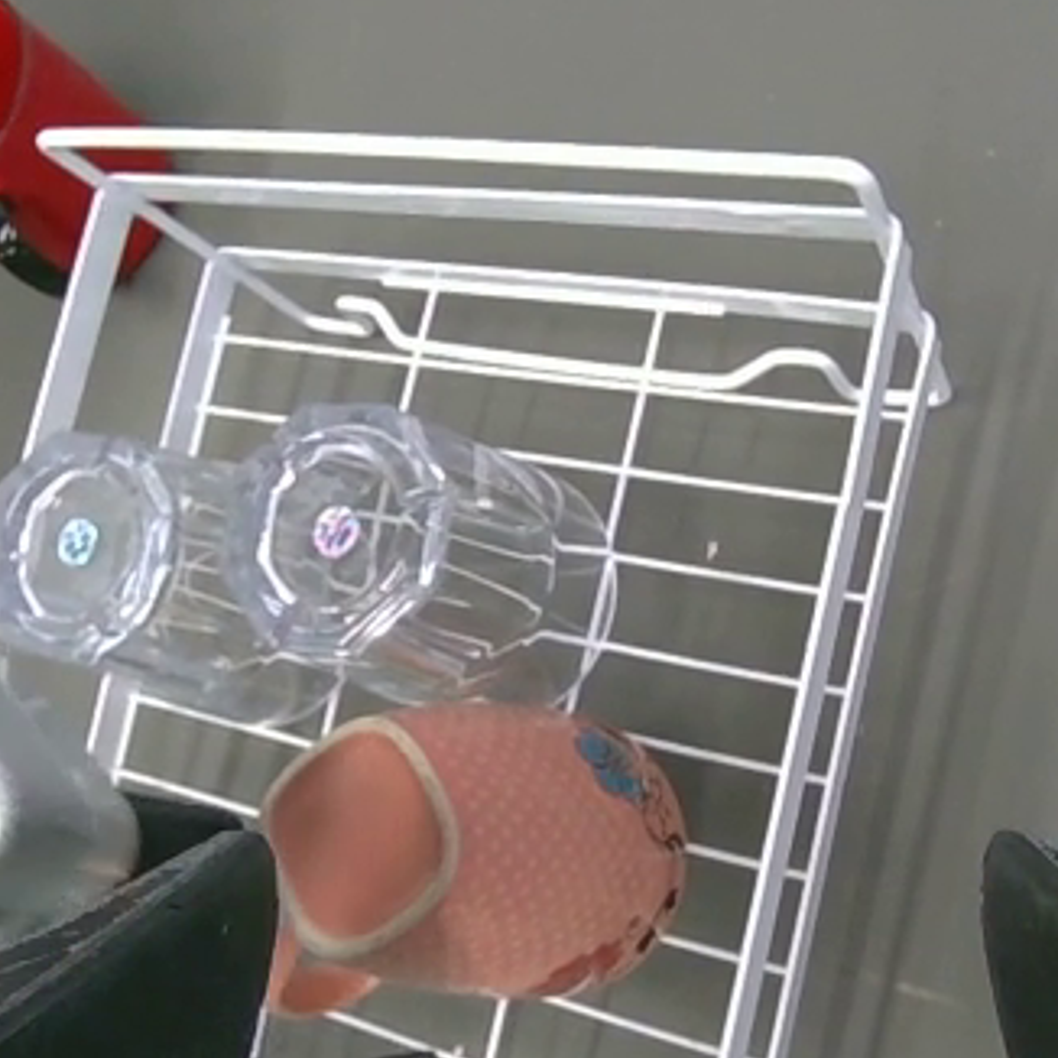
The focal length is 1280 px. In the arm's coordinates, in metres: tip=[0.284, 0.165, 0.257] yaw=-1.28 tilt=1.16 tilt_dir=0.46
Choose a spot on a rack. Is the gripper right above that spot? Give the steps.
Rack: at (692, 332)
Spot straight below the gripper: (930, 958)
Error right in the image ~ -0.067 m
Error up in the image ~ 0.207 m
Image right, in the arm's axes = (cos(yaw), sin(yaw)) = (cos(-1.28), sin(-1.28)) = (0.287, -0.958)
Image up, in the arm's axes = (-sin(yaw), cos(yaw)) = (0.958, 0.287)
Move = error right * image right + error up * image up = -0.067 * (0.287, -0.958) + 0.207 * (0.958, 0.287) = (0.179, 0.124) m
Goal = tip + move = (0.284, 0.165) + (0.179, 0.124) = (0.463, 0.289) m
Distance to move = sqrt(0.179**2 + 0.124**2) = 0.218 m
Lined up (within 0.02 m)? 0.218 >= 0.02, so no
